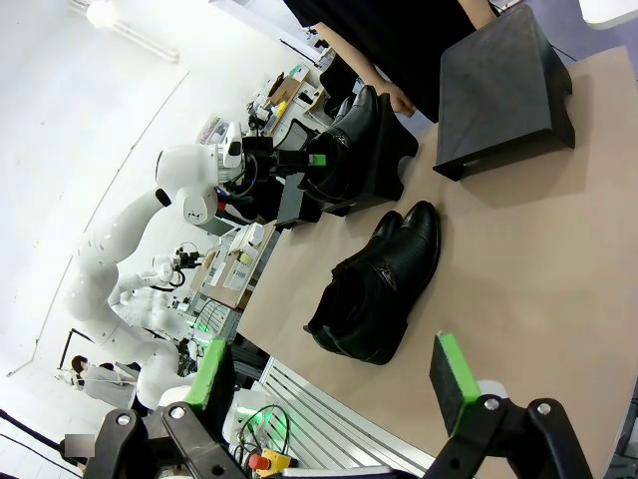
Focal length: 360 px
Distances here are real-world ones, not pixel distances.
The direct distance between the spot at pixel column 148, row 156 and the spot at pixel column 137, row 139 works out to 12 inches.
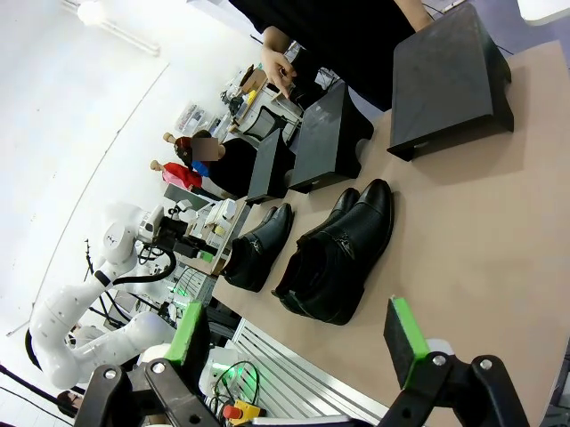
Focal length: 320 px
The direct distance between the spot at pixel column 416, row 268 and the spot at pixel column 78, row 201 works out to 197 inches.
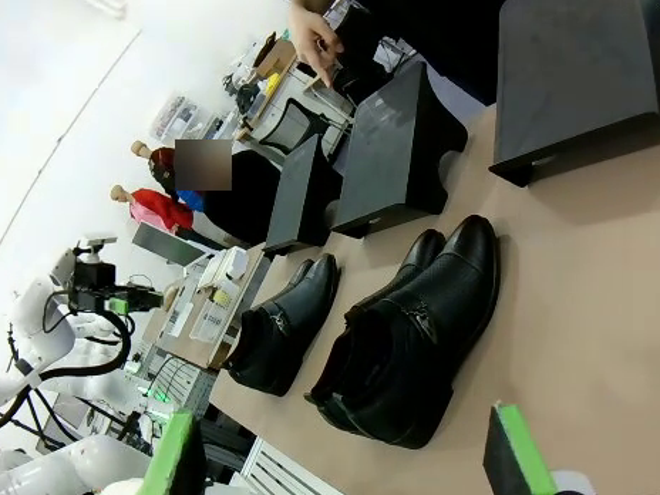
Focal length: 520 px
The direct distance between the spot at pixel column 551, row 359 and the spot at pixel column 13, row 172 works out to 201 inches.
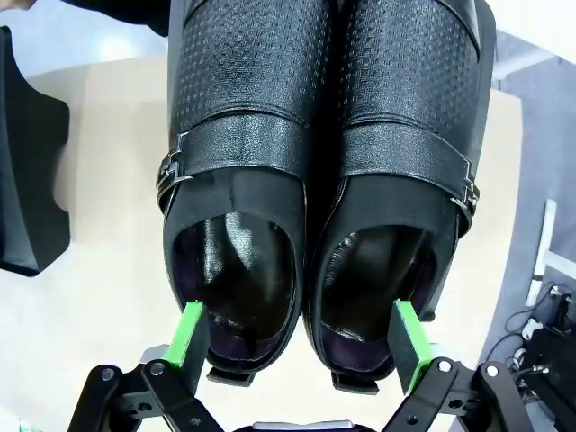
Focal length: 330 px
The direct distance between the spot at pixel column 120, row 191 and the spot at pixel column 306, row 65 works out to 10 inches.
